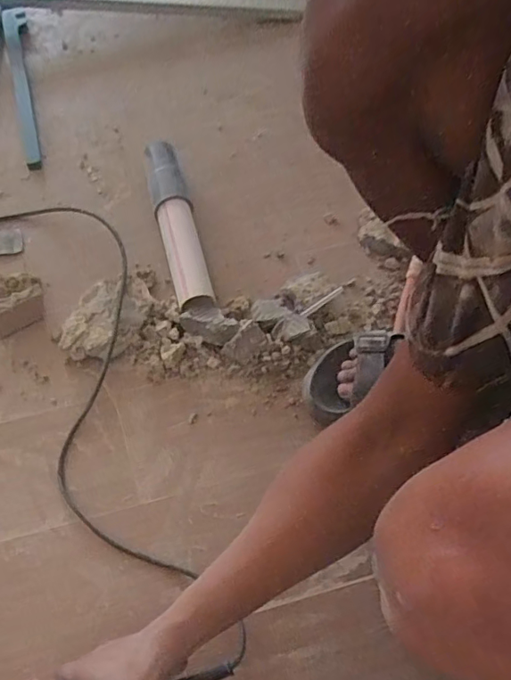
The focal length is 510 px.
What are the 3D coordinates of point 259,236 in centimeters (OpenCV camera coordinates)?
(0.1, -14.3, 79.1)

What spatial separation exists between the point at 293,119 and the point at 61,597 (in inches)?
30.98

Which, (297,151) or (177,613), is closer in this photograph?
(177,613)

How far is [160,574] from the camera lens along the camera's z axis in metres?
0.519

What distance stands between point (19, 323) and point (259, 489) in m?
0.378

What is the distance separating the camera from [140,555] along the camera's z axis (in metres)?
0.529

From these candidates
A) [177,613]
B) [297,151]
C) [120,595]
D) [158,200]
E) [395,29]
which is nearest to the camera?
[395,29]

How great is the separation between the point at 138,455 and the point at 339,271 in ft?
1.245

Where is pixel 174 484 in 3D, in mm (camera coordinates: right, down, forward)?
(-96, 172, 581)

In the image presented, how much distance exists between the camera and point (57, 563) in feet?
1.686

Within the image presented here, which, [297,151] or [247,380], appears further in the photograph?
[297,151]

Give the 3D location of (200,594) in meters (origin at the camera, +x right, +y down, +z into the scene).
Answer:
(-0.044, 0.205, 0.381)

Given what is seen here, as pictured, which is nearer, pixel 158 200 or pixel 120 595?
pixel 120 595

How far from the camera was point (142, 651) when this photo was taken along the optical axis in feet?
1.248

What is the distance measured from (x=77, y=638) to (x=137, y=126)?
779mm

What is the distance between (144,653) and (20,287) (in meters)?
0.498

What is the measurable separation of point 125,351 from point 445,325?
16.66 inches

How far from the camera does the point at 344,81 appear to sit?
13.53 inches

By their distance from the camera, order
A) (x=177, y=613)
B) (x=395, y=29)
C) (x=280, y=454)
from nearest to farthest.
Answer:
(x=395, y=29) < (x=177, y=613) < (x=280, y=454)

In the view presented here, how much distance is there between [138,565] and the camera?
1.712 ft

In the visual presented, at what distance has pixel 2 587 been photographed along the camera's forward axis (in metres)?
0.495

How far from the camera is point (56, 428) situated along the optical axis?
1.960ft

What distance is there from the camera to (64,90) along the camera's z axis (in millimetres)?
928
